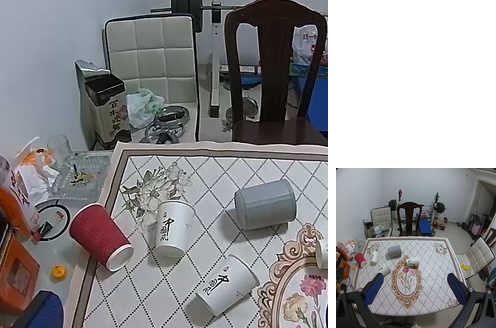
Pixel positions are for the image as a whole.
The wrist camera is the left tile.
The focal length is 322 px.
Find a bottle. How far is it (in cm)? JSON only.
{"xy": [3, 190], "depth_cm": 51.8}
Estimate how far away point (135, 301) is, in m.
0.523
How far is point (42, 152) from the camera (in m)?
0.712
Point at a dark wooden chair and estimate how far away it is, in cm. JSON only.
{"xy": [274, 70], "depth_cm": 117.4}
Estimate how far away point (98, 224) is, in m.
0.544
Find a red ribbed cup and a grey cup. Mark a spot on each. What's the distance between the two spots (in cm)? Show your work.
Red ribbed cup: at (100, 236), depth: about 53.5 cm
Grey cup: at (264, 204), depth: about 55.4 cm
Offset in the image plane: about 29.0 cm
Depth offset = 55.4 - 53.5 = 1.9 cm
Straight-line distance = sqrt(offset in the image plane^2 + depth offset^2) = sqrt(29.0^2 + 1.9^2) = 29.1 cm
